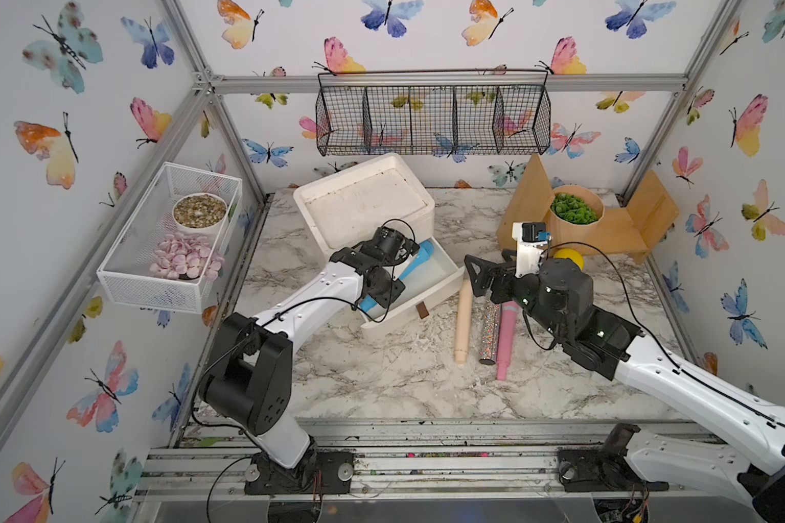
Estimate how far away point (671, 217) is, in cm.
91.3
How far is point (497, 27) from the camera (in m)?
0.883
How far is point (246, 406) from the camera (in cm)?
45.4
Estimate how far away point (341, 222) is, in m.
0.854
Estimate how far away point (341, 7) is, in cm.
84.9
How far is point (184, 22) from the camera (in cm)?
84.1
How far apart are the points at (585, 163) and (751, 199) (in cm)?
44.5
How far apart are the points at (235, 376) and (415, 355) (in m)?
0.491
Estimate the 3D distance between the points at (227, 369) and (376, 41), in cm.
76.6
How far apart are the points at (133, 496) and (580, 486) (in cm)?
84.7
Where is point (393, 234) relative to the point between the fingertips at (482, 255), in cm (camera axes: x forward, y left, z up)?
-1.2, 16.8, 4.0
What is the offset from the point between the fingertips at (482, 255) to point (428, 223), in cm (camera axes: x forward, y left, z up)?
14.9, 10.1, 6.4
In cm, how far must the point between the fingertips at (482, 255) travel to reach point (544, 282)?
20.4
